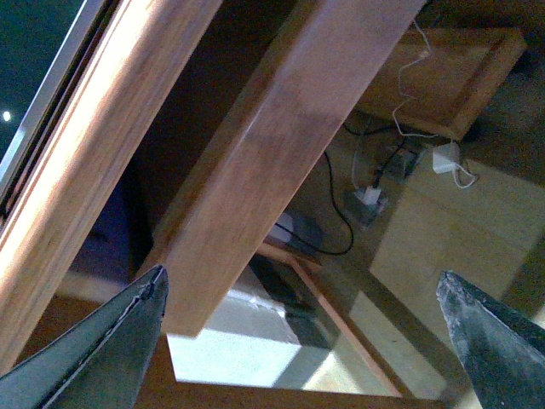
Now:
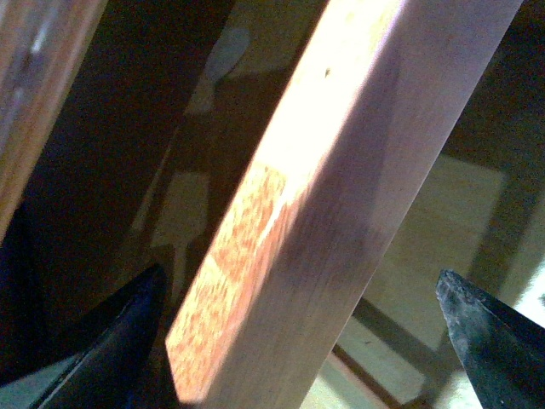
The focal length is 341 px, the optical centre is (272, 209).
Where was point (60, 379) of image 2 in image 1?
on the gripper
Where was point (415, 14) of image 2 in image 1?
out of view
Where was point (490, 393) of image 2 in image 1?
on the gripper
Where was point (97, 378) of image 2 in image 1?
on the gripper
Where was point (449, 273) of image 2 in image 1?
on the gripper
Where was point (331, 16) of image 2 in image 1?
out of view
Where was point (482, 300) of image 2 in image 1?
on the gripper
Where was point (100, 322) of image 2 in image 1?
on the gripper
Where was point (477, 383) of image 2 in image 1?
on the gripper
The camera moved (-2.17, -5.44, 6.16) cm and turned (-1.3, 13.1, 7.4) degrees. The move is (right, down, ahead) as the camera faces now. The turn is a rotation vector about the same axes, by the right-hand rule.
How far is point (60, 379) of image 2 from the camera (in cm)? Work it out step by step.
Match in image 1: it moves with the camera, so can't triangulate
Estimated depth ≈ 6.0 cm
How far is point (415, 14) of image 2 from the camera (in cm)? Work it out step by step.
Match in image 1: out of view, so can't triangulate
Estimated depth ≈ 7.0 cm
